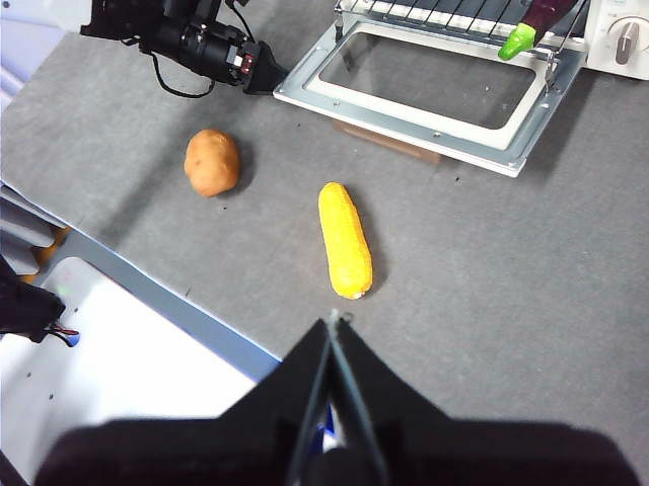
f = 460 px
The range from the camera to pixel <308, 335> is 12 cm.
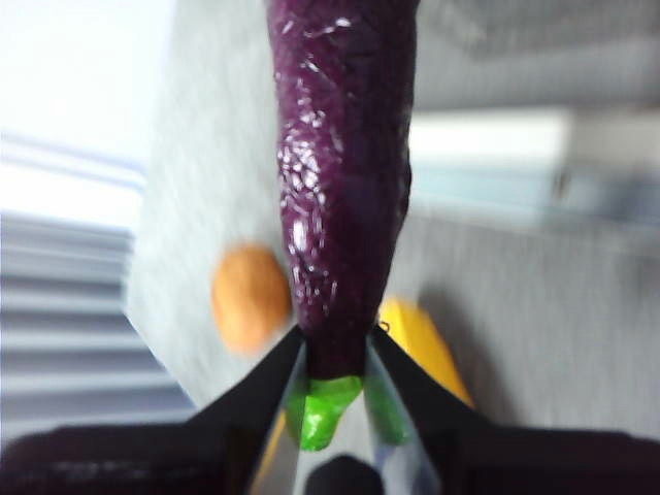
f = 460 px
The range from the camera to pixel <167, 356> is 62 cm.
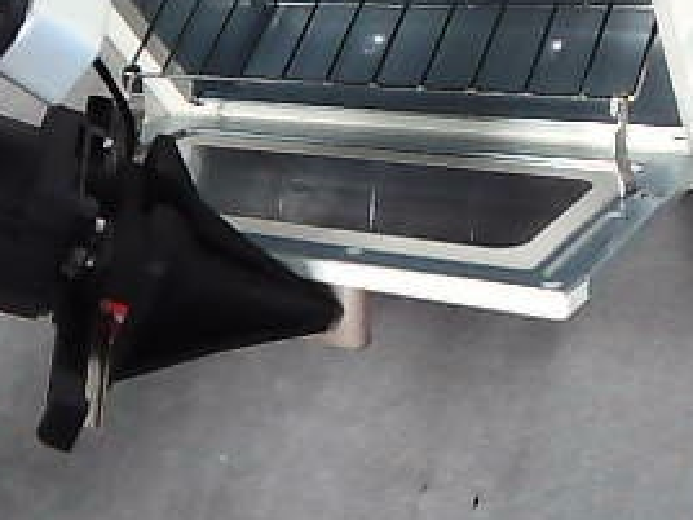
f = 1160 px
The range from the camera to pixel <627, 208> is 49 cm.
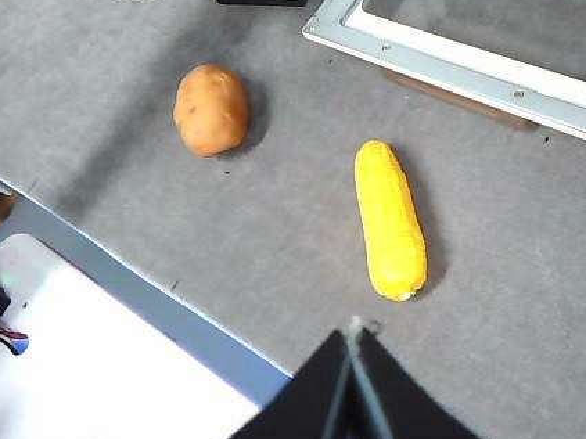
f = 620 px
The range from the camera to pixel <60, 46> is 76 cm.
